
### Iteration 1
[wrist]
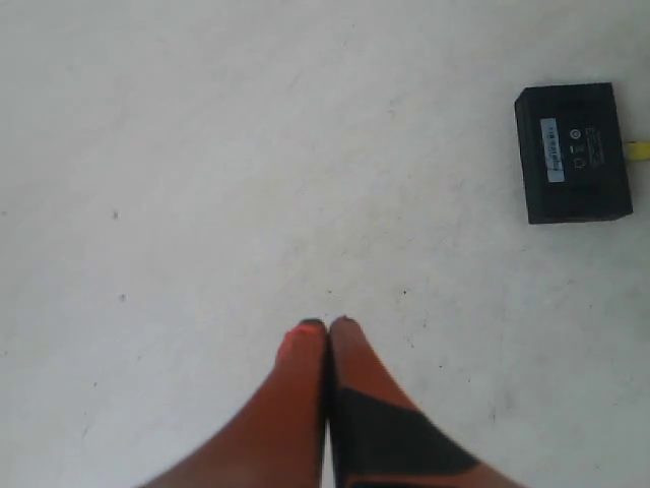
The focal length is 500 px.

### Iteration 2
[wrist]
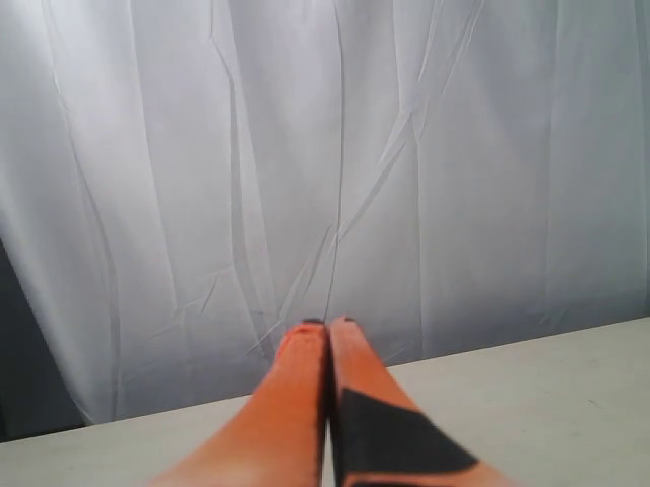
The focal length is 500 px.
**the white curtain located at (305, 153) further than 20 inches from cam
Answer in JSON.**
{"answer": true}

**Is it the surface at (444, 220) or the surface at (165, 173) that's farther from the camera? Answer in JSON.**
{"answer": "surface at (444, 220)"}

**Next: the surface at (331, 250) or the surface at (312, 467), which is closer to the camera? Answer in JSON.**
{"answer": "surface at (312, 467)"}

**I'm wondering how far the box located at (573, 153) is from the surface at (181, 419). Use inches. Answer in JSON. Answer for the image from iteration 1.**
{"answer_in": 11.2}

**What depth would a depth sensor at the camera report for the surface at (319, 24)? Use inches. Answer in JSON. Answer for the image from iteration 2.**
{"answer_in": 28.9}

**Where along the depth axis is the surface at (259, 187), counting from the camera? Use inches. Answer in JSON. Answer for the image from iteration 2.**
{"answer_in": 29.9}

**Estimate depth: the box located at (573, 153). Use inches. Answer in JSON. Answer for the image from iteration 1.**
{"answer_in": 11.8}

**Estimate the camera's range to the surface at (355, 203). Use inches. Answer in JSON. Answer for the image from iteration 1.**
{"answer_in": 12.8}

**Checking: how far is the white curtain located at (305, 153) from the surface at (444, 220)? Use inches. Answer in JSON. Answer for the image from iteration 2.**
{"answer_in": 10.6}

